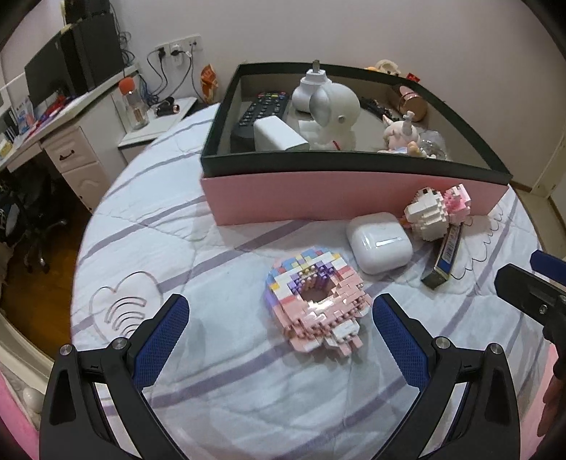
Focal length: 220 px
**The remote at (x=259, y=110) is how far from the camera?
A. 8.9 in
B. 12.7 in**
A

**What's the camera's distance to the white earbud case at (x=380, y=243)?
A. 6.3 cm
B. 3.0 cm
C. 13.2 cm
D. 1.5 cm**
C

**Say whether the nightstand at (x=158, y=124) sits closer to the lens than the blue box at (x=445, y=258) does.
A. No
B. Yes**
A

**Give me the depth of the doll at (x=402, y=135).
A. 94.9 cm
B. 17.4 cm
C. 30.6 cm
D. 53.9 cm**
B

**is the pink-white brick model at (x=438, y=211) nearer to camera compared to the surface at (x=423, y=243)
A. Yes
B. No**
A

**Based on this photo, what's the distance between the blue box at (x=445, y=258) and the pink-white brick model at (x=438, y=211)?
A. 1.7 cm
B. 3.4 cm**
B

